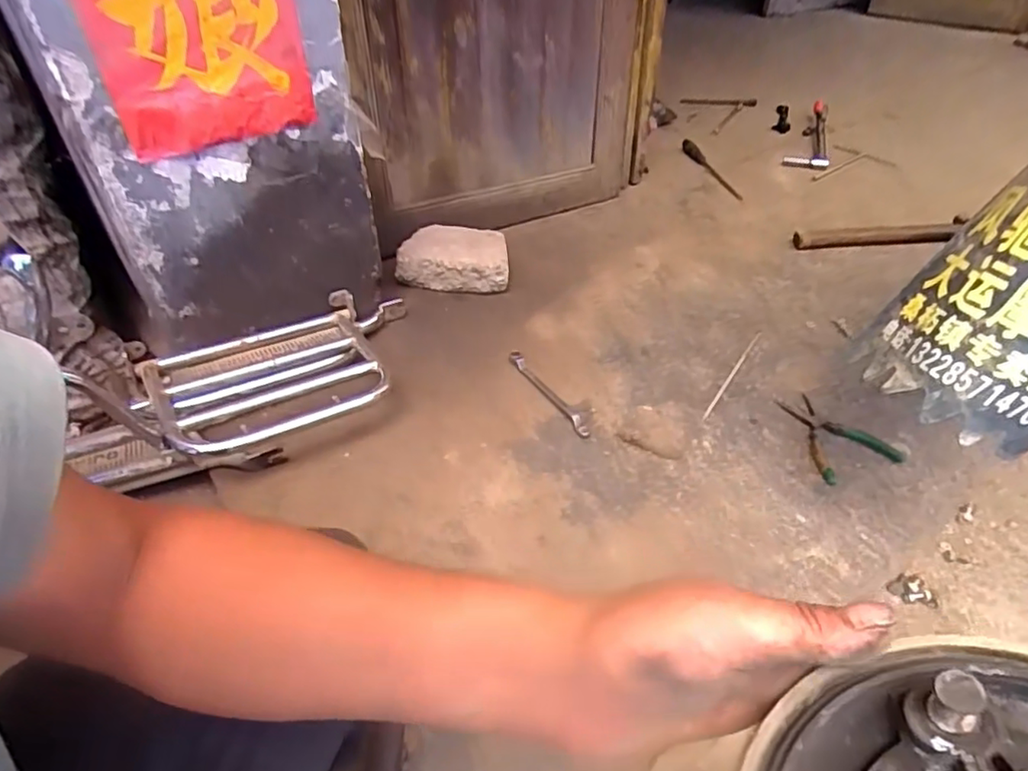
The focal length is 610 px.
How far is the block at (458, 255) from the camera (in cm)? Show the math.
Edge pixels: (396, 255), (509, 264)
Physical size ~ 23.5 cm
Apparent size = sqrt((509 - 396)**2 + (264 - 255)**2) = 113 px
Depth = focal length * physical size / apparent size = 610 * 23.5 / 113 = 126.9 cm
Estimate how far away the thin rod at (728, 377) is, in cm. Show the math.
Edge pixels: (760, 333), (702, 420)
Physical size ~ 18.3 cm
Apparent size = sqrt((760 - 702)**2 + (420 - 333)**2) = 105 px
Depth = focal length * physical size / apparent size = 610 * 18.3 / 105 = 106.3 cm
